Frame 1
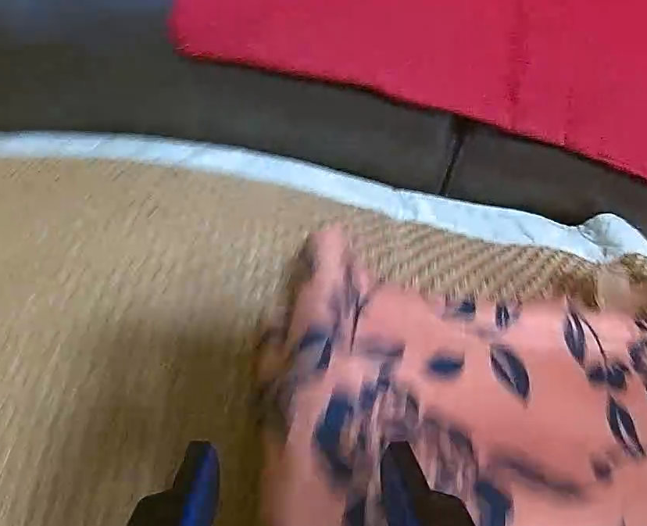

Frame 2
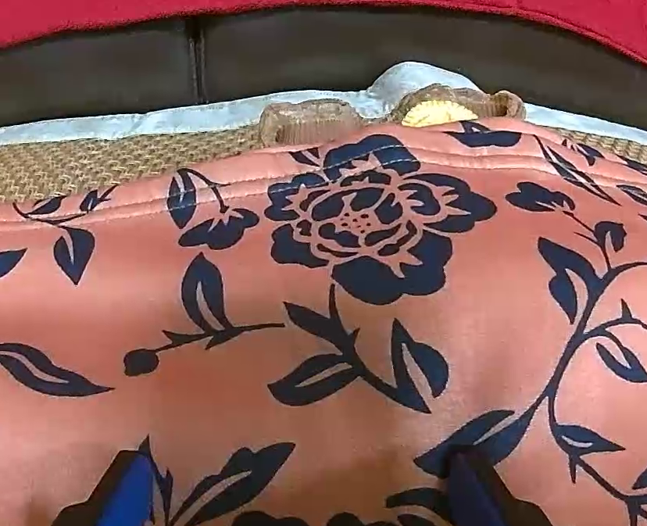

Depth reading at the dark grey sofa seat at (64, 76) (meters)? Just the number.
0.320
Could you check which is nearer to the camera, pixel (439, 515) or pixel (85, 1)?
pixel (439, 515)
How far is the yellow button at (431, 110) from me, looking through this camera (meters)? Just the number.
0.203
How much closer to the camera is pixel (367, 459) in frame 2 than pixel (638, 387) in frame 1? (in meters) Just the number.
0.059
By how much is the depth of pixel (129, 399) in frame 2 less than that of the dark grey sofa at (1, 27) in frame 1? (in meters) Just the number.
0.163
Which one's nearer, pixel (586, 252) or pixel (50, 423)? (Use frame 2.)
pixel (50, 423)
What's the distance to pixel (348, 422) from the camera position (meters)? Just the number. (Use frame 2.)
0.118
